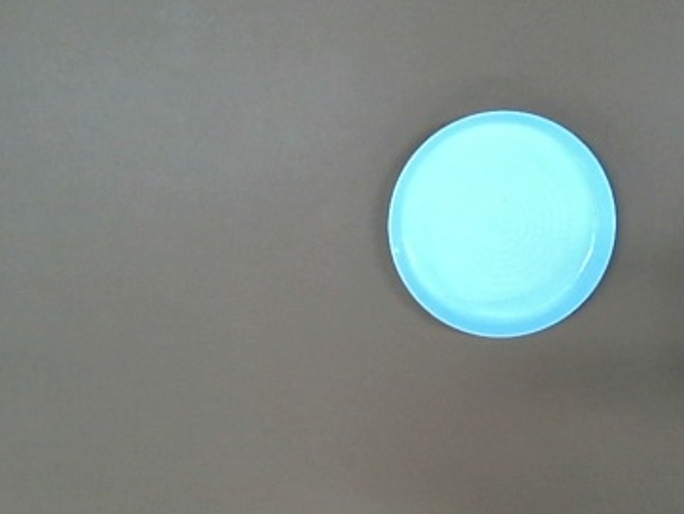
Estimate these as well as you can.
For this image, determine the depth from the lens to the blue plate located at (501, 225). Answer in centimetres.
60.8
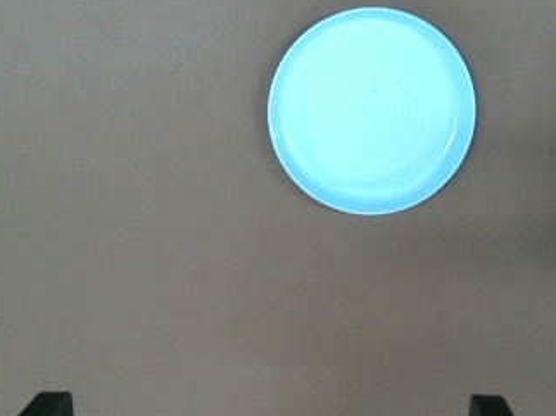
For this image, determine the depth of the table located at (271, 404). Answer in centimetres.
68.1
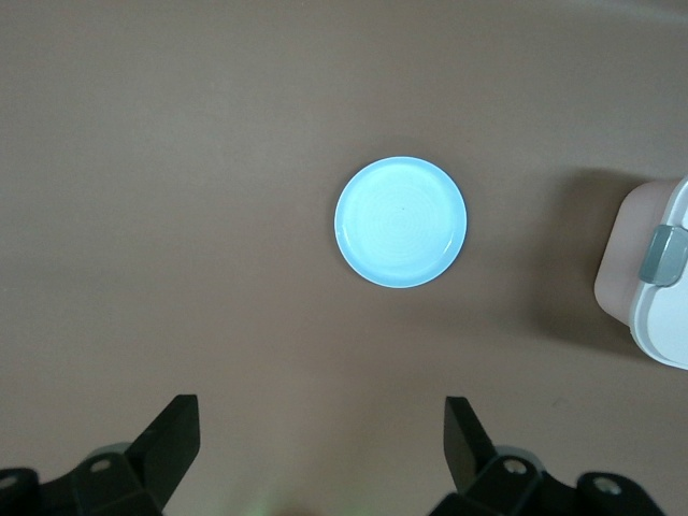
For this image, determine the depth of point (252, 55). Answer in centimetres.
57.6
